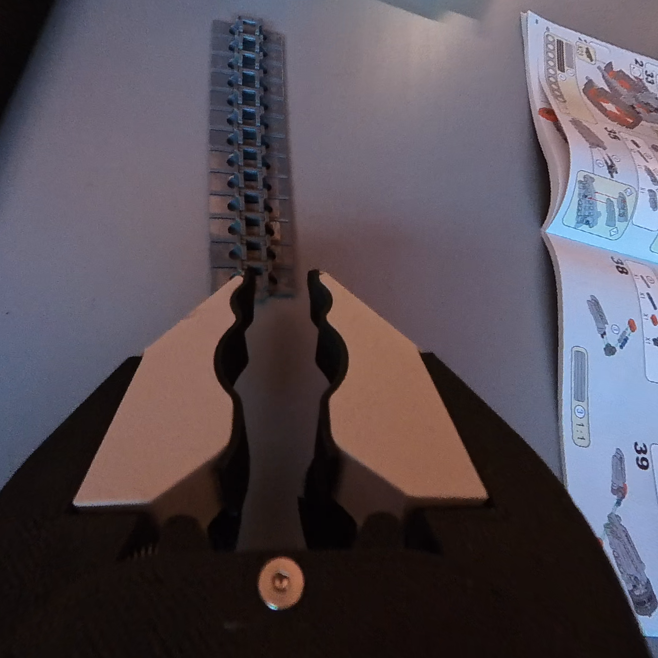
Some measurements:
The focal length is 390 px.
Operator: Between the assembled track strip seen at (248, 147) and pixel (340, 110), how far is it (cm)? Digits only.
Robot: 6.4
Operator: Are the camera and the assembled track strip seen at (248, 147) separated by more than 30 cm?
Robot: No
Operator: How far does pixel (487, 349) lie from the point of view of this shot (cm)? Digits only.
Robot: 20.0
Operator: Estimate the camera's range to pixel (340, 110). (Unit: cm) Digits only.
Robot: 21.2
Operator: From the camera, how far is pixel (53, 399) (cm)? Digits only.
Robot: 13.3
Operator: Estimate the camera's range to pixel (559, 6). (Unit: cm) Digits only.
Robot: 30.6
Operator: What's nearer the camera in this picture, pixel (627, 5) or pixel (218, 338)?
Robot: pixel (218, 338)
